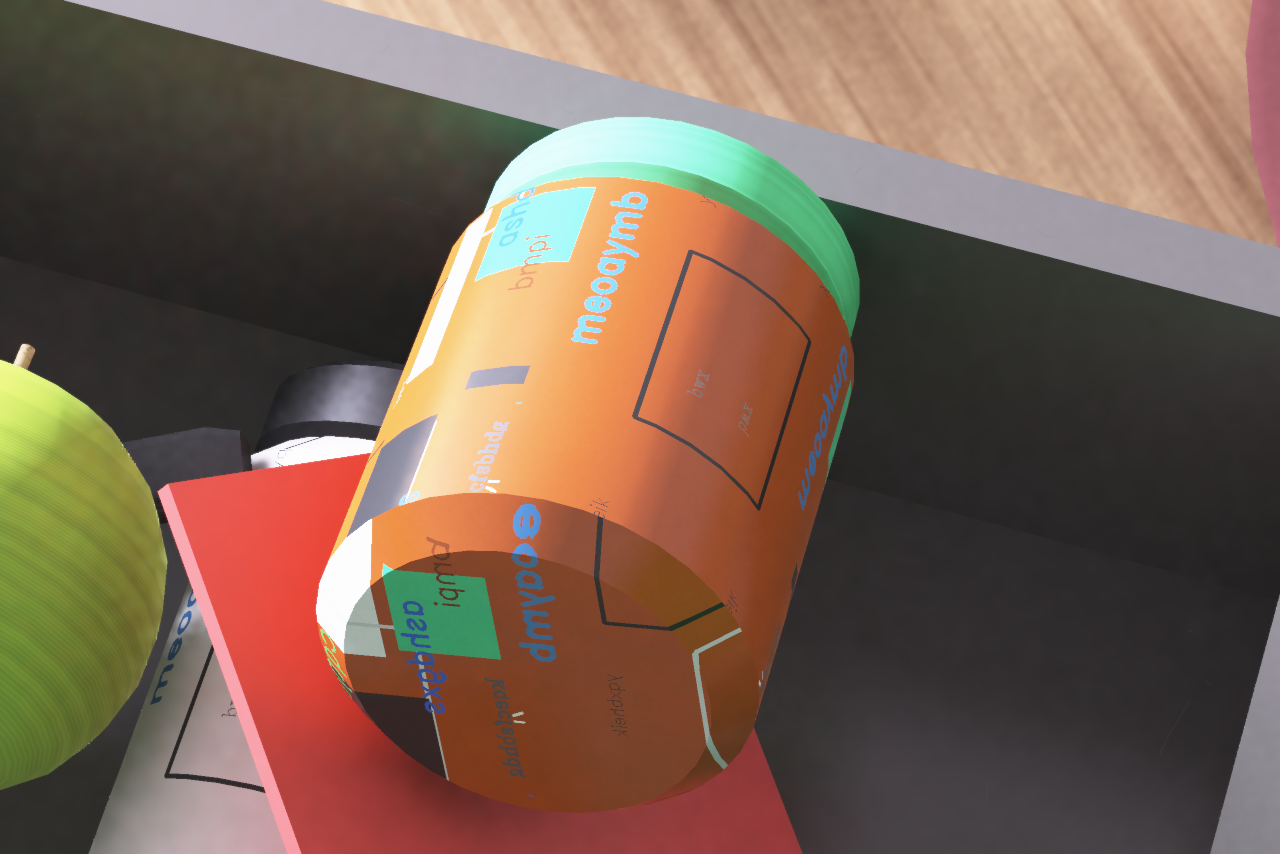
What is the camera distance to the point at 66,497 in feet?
2.40

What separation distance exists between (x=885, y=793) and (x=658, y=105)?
0.15m

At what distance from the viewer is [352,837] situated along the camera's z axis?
0.72 metres

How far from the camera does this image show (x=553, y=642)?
0.69m

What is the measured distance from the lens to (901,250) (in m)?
0.76

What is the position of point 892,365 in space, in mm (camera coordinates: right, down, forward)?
(44, -11, 803)

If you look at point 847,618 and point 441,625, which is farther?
point 847,618

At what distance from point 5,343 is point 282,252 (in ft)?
0.22

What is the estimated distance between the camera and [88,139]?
0.82m

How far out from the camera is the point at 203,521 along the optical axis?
2.378ft

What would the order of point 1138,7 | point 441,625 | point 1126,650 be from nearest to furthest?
point 441,625
point 1126,650
point 1138,7

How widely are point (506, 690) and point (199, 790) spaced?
0.282ft

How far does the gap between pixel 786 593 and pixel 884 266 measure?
0.08m

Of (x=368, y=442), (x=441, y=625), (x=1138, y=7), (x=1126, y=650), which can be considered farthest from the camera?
(x=1138, y=7)

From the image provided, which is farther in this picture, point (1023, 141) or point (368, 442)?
point (1023, 141)

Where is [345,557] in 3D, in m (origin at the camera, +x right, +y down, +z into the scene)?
(-0.044, 0.020, 0.693)

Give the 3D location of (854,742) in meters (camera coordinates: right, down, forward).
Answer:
(0.039, 0.057, 0.838)

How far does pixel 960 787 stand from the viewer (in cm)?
83.4

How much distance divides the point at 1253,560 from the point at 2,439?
0.774ft

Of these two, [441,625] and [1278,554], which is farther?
[1278,554]

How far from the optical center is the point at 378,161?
2.593 ft

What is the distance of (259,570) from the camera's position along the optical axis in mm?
727

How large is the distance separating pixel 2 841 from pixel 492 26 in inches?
7.41
